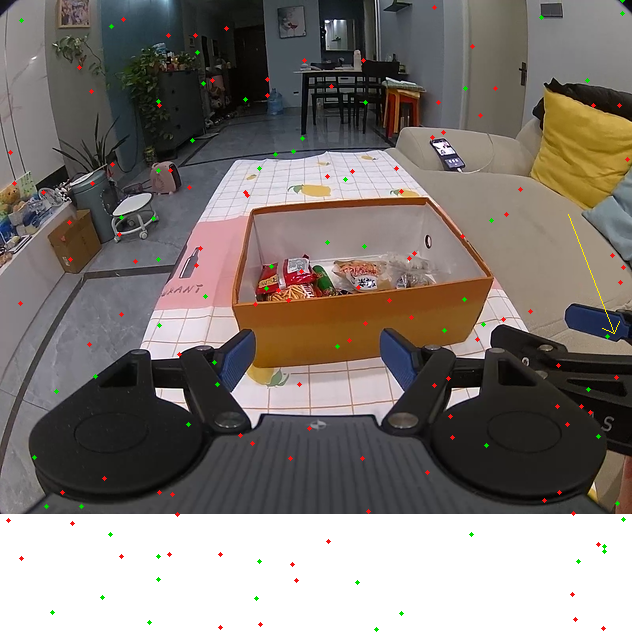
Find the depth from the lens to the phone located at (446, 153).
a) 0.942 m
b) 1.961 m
a) 0.942 m
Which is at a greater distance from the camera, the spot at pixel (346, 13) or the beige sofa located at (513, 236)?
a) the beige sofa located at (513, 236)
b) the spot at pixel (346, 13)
b) the spot at pixel (346, 13)
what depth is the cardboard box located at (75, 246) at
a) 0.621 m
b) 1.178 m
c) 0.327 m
b) 1.178 m
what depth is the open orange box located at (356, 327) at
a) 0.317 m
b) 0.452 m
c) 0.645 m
a) 0.317 m
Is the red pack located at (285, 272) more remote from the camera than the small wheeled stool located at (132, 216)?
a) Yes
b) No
b) No
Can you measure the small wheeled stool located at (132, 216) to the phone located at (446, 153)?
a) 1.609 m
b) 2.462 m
a) 1.609 m
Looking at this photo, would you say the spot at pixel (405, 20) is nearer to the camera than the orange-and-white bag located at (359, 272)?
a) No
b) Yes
a) No
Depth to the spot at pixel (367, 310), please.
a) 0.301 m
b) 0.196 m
a) 0.301 m
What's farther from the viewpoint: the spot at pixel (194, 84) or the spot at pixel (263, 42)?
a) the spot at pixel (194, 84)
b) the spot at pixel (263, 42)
b) the spot at pixel (263, 42)
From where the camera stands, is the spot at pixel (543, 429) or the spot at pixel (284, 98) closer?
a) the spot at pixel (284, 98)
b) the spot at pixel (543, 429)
b) the spot at pixel (543, 429)
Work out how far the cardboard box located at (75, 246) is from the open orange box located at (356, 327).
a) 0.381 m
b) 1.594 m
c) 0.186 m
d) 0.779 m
b) 1.594 m
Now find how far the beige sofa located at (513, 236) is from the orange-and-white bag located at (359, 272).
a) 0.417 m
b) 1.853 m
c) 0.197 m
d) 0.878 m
a) 0.417 m
